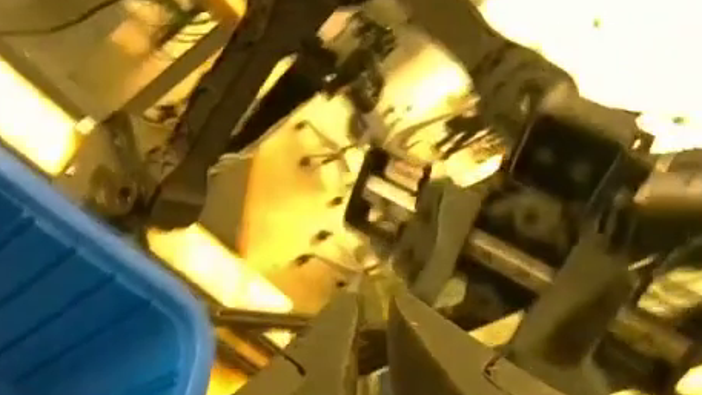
For the point at 16,165 versus the point at 94,375, the deeper object is the point at 94,375.
The estimated depth of the point at 69,217 from the camera is 0.300m.
Measured in 3D, the distance from the point at 143,392 to the point at 16,165 is 0.187m.
